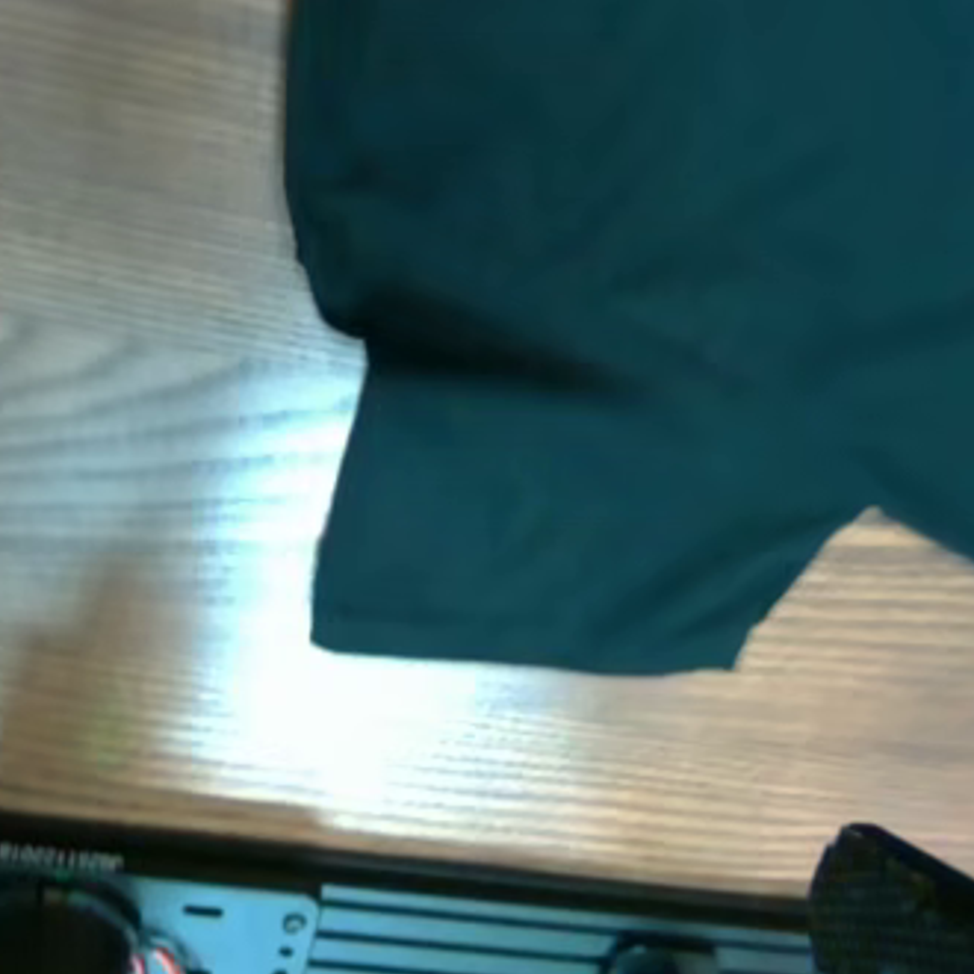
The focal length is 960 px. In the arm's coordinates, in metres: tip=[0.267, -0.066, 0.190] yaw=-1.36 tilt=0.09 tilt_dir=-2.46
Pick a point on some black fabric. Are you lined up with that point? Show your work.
Black fabric: at (783, 255)
Spot straight below the gripper: (357, 276)
Error right in the image ≈ 0.117 m
Error up in the image ≈ 0.008 m
Image right, in the arm's axes = (cos(yaw), sin(yaw)) = (cos(-1.36), sin(-1.36)) = (0.209, -0.978)
Image up, in the arm's axes = (-sin(yaw), cos(yaw)) = (0.978, 0.209)
Move = error right × image right + error up × image up = 0.117 × (0.209, -0.978) + 0.008 × (0.978, 0.209) = (0.032, -0.113) m
Goal = tip + move = (0.267, -0.066) + (0.032, -0.113) = (0.299, -0.179) m
Length of the move = √(0.032² + (-0.113)²) = 0.117 m
Lined up (within 0.02 m)? 0.117 ≥ 0.02, so no
